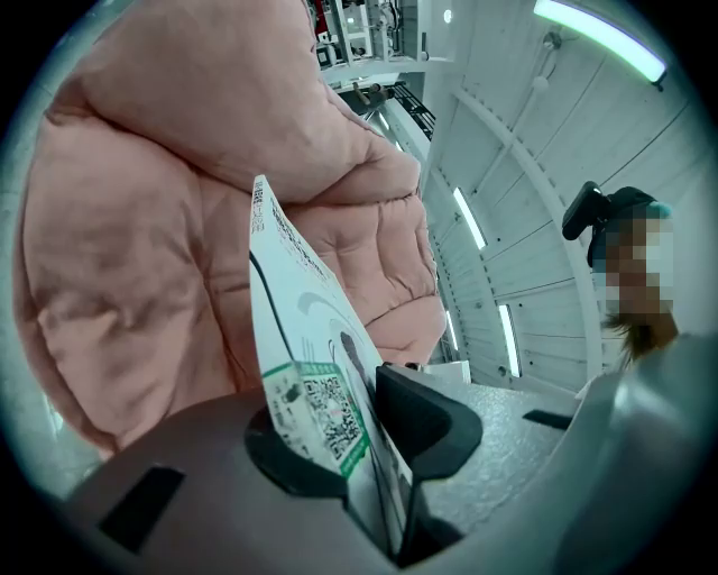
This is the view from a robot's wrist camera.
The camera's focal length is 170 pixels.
In camera coordinates, point x=406, y=198 has a depth of 523 mm.
Ranking point x=491, y=242 and point x=412, y=280 by depth, the farther comes out as point x=491, y=242.
Point x=465, y=152 has a depth from the camera of 2386 mm.
The distance between the lens and point x=327, y=140 is 236 mm.
As the crow flies, point x=327, y=140 to point x=491, y=242 is 3455 mm.
The distance of point x=412, y=280 from point x=386, y=154 is about 391 mm.
The distance between the lens and point x=325, y=253 is 413 mm.
